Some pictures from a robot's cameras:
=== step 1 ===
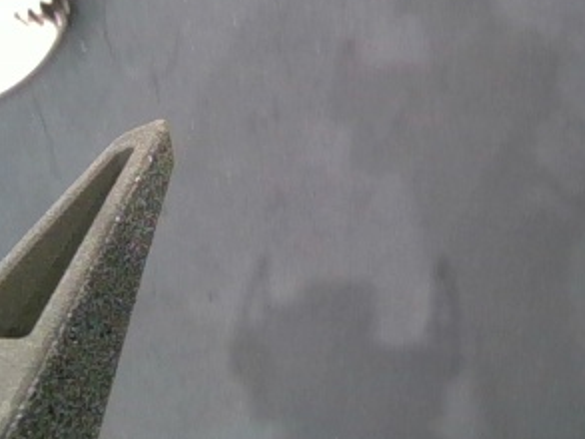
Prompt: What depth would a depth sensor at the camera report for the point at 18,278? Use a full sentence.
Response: Measured from the camera, the point at 18,278 is 0.092 m away.

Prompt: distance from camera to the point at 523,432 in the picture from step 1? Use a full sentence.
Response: The distance between the lens and the point at 523,432 in the picture from step 1 is 0.367 m.

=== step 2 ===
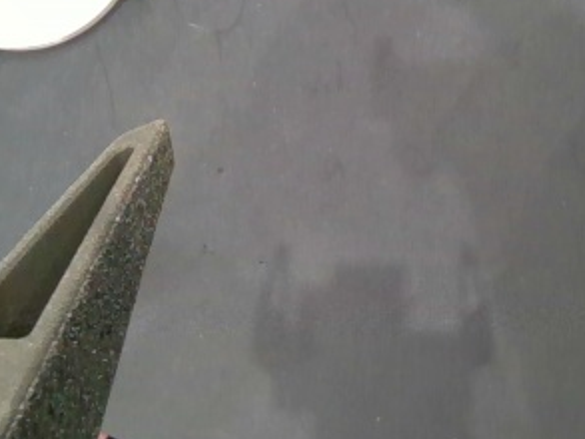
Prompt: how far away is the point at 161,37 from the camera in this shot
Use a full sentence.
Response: The camera sees the point at 161,37 at a depth of 0.381 m.

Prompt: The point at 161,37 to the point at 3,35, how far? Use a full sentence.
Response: In the real scene, the point at 161,37 and the point at 3,35 are separated by 0.091 m, point to point.

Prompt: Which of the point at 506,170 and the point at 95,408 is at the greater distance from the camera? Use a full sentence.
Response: Comparing the point at 95,408 and the point at 506,170, the more distant object is the point at 506,170.

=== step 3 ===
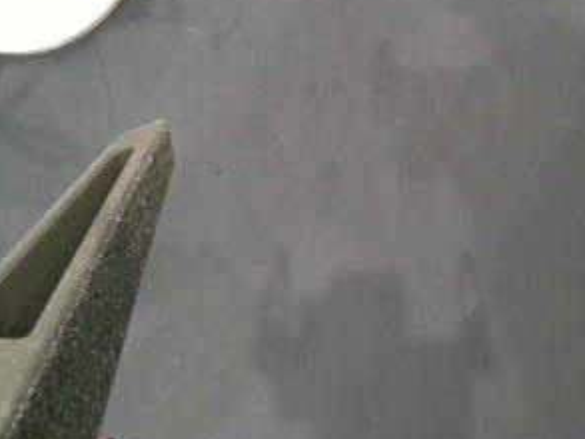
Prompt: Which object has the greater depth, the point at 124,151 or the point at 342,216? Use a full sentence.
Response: Of the point at 124,151 and the point at 342,216, the one sitting further away is the point at 342,216.

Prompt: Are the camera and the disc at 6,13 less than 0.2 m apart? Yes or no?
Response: No

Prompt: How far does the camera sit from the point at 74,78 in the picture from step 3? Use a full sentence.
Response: The scene depth at the point at 74,78 in the picture from step 3 is 0.390 m.

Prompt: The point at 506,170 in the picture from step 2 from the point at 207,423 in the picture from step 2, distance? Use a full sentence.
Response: Between the point at 506,170 in the picture from step 2 and the point at 207,423 in the picture from step 2, the distance is 0.218 m.

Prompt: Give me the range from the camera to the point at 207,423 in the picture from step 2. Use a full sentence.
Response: The distance between the lens and the point at 207,423 in the picture from step 2 is 0.371 m.

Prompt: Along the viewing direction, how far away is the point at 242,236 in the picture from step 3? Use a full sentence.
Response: The distance from the camera to the point at 242,236 in the picture from step 3 is 0.376 m.

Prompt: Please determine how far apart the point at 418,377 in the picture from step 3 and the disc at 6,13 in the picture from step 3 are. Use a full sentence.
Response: The distance from the point at 418,377 in the picture from step 3 to the disc at 6,13 in the picture from step 3 is 0.319 m.

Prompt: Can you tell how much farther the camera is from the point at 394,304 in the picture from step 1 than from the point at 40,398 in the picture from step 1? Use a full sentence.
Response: The depth of the point at 394,304 in the picture from step 1 minus the depth of the point at 40,398 in the picture from step 1 comes out to 0.296 m.

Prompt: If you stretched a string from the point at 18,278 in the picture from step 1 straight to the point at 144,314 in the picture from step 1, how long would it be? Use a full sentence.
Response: The point at 144,314 in the picture from step 1 lies at a distance from the point at 18,278 in the picture from step 1 of about 0.297 m.

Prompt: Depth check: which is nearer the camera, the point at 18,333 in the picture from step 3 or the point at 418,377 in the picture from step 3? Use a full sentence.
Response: Comparing the point at 18,333 in the picture from step 3 with the point at 418,377 in the picture from step 3, the nearer to the camera is the point at 18,333 in the picture from step 3.

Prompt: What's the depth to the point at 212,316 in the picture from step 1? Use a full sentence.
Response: The distance from the camera to the point at 212,316 in the picture from step 1 is 0.380 m.

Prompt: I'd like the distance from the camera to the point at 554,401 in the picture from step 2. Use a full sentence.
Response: The distance between the lens and the point at 554,401 in the picture from step 2 is 0.351 m.

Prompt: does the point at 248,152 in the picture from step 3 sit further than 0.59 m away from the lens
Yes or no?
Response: No

